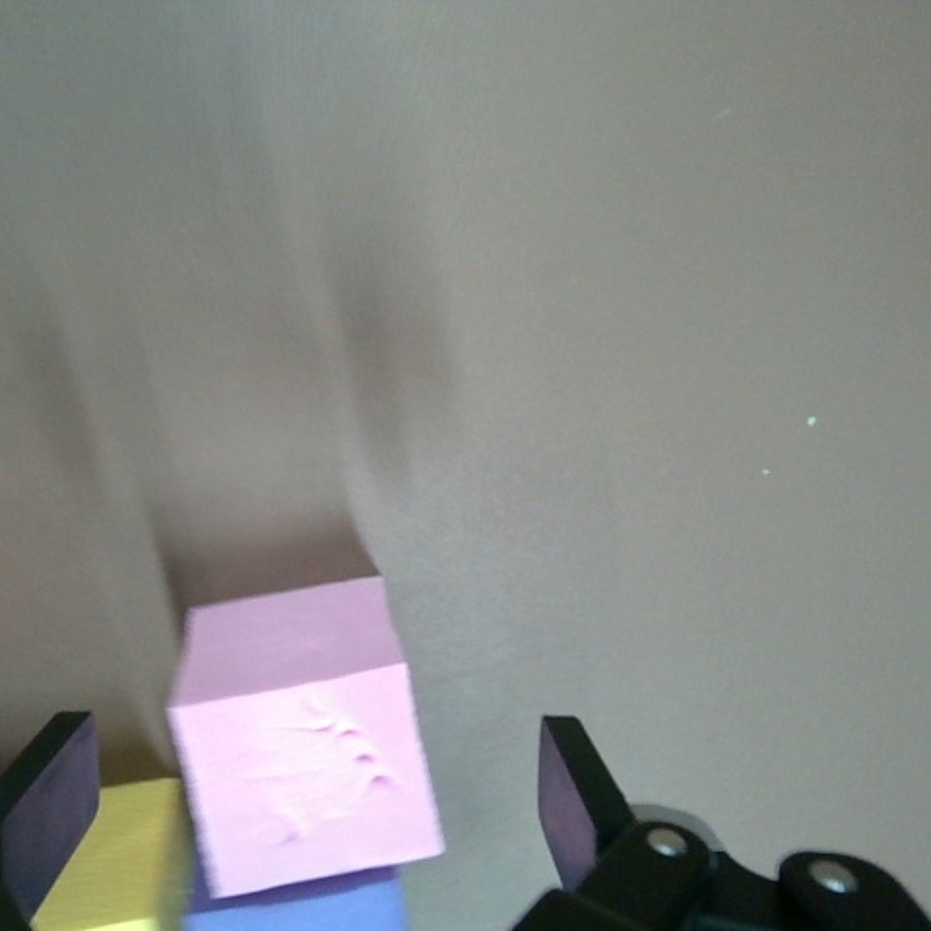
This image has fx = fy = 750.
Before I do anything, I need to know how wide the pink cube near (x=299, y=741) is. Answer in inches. 2.1 inches.
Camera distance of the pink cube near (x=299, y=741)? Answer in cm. 17.2 centimetres.
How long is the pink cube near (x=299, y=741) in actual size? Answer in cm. 8.1 centimetres.
